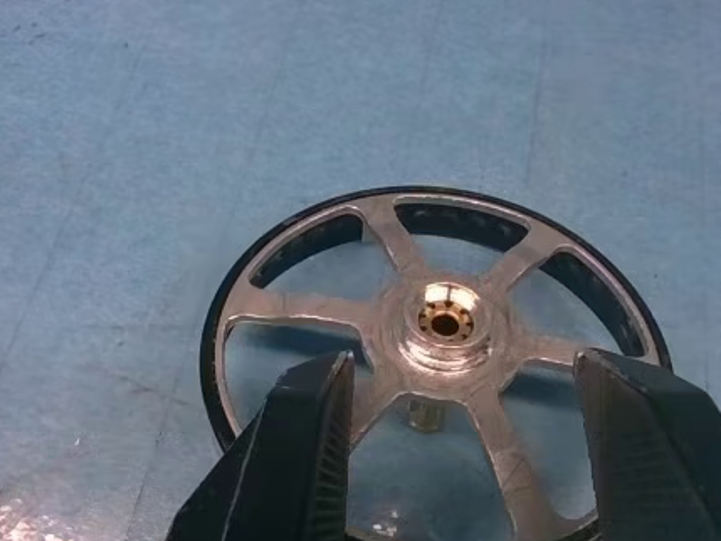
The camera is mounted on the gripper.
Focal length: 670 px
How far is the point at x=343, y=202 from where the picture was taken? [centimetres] Roughly 15.3 cm
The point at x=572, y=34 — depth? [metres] Roughly 0.210 m
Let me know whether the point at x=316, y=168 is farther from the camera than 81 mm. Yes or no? Yes
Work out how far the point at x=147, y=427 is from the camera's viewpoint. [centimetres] Roughly 14.1 cm
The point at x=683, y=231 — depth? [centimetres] Roughly 17.4 cm
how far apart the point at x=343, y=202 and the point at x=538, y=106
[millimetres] Roughly 77 mm
